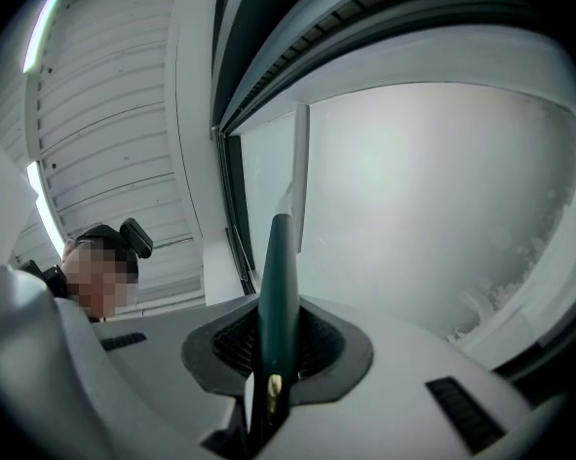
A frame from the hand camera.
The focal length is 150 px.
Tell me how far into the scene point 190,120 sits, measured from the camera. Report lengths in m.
0.885m or so.
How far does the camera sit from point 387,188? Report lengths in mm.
Roughly 123mm.
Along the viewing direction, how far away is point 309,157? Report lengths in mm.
About 207mm.
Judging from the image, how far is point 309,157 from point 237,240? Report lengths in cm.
Best guess: 60.4cm.
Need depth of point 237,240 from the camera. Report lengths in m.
Depth: 0.714m.
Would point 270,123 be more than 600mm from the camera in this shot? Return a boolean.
false
